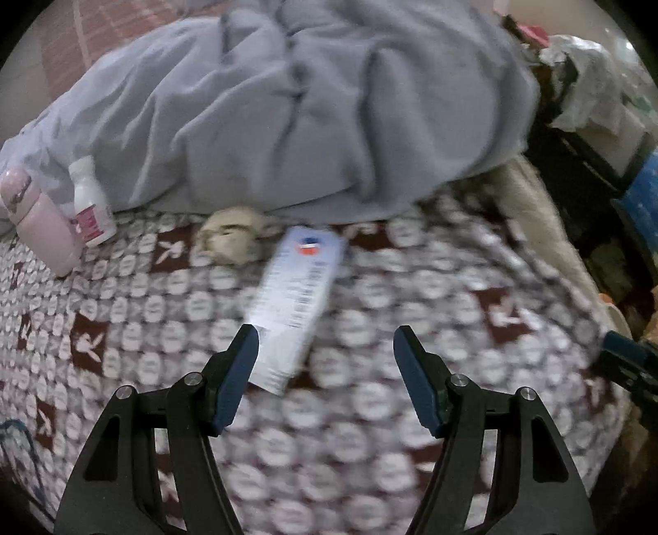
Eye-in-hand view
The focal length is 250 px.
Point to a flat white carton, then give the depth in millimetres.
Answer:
294,309, 167 mm
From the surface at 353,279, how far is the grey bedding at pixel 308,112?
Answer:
Approx. 138 mm
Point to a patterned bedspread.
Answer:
370,411
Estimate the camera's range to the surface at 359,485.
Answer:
Approx. 117 mm
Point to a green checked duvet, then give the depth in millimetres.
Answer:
No green checked duvet in view
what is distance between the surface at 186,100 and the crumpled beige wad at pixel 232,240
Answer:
Approx. 124 mm
